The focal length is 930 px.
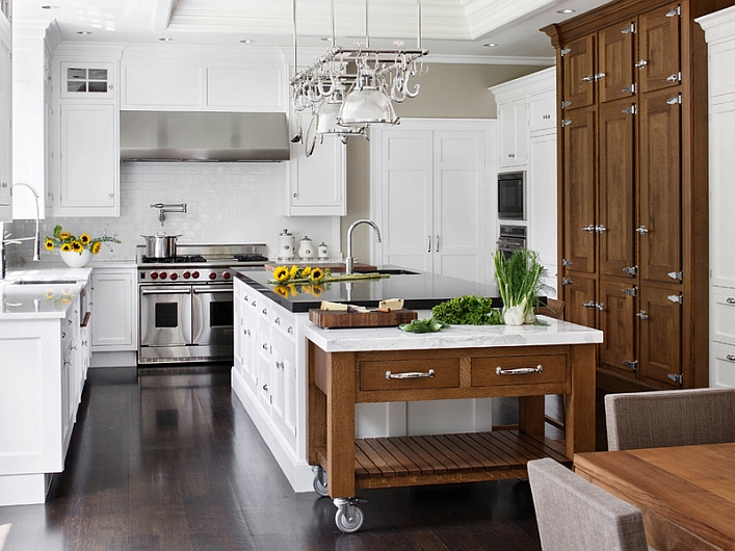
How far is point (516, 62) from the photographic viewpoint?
9093mm

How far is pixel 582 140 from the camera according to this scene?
7.00m

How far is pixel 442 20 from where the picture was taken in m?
8.01

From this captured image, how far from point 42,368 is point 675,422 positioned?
2883mm

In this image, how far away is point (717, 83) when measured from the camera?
5.56 meters

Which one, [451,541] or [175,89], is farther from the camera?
[175,89]

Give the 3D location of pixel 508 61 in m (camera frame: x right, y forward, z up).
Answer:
(1.38, 9.08, 2.09)

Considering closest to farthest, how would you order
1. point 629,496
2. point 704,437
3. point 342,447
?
point 629,496, point 704,437, point 342,447

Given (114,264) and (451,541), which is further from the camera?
(114,264)

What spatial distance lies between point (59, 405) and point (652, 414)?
279cm

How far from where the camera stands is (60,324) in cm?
430

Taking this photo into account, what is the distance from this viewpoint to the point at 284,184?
28.8 feet

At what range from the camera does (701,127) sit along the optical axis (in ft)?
18.7

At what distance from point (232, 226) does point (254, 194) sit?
0.36 metres

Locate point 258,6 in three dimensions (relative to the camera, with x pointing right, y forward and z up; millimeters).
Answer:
(-905, 7691, 2227)

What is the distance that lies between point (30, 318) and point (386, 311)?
64.0 inches

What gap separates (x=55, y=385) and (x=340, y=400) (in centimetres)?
146

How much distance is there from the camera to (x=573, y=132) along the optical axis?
23.4ft

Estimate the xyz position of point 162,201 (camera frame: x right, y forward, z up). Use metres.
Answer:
(-1.90, 8.61, 0.69)

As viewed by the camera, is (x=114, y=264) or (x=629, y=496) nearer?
(x=629, y=496)

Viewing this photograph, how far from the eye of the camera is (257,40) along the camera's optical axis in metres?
8.00

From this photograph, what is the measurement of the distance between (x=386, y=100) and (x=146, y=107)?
14.5ft

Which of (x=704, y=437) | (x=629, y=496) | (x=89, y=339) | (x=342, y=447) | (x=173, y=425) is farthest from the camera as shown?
(x=89, y=339)
